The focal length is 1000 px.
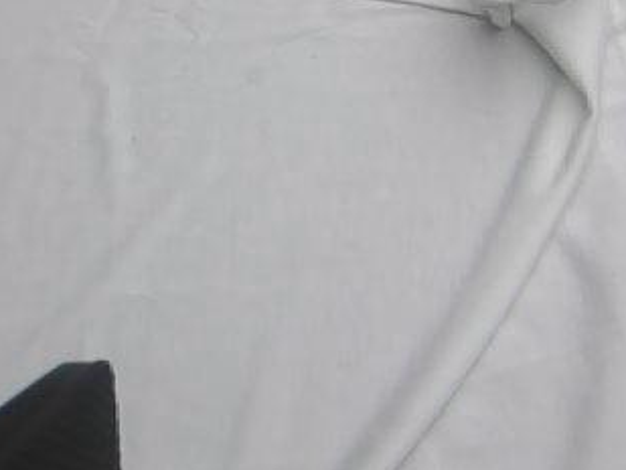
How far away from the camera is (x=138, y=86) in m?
0.572

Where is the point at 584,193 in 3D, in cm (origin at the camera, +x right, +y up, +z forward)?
(13.6, 2.1, 49.4)

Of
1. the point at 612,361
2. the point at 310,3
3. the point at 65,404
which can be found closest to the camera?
the point at 65,404

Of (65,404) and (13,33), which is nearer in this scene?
(65,404)

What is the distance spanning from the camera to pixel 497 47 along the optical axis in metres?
0.542

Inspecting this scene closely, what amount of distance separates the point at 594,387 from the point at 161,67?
297 millimetres

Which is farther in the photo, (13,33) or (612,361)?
(13,33)

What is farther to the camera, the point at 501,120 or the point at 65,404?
the point at 501,120

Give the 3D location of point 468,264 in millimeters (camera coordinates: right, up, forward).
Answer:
(77, -15, 489)

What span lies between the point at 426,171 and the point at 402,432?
0.448ft

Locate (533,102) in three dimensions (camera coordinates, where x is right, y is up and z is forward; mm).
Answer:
(117, 71, 522)

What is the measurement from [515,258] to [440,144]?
76 millimetres

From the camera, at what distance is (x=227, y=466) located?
46.6 cm

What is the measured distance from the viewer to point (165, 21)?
1.934ft

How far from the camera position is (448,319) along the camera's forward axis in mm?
478

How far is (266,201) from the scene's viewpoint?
524mm

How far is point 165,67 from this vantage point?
0.574 meters

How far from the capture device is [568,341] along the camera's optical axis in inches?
18.23

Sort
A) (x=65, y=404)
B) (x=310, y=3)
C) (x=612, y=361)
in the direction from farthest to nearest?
(x=310, y=3), (x=612, y=361), (x=65, y=404)

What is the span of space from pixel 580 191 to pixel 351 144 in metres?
0.122

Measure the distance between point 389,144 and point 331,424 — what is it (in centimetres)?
15.0

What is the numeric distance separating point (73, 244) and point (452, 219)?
19.6 centimetres

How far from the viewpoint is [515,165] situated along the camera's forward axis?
0.508m
